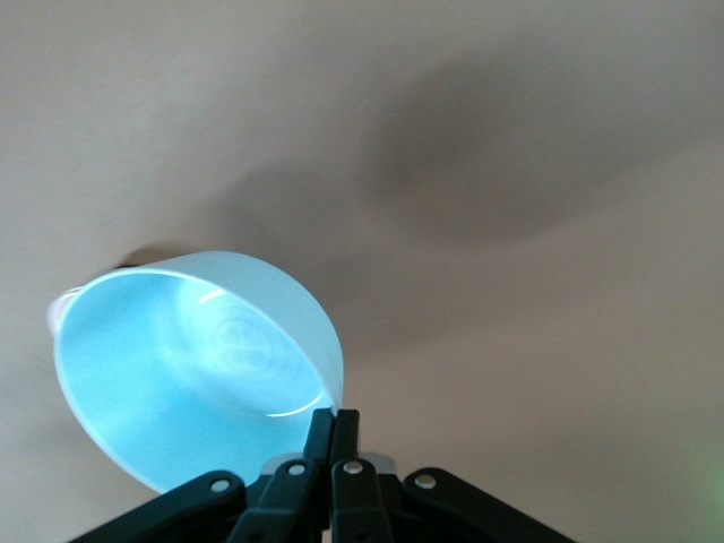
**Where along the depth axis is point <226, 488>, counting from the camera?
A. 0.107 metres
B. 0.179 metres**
A

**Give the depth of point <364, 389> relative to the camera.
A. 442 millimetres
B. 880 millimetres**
A

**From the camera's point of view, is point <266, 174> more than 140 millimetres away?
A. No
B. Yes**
B

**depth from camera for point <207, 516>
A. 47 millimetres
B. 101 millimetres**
B

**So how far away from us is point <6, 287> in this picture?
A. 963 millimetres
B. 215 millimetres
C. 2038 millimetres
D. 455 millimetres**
D

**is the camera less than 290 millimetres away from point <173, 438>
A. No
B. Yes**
B

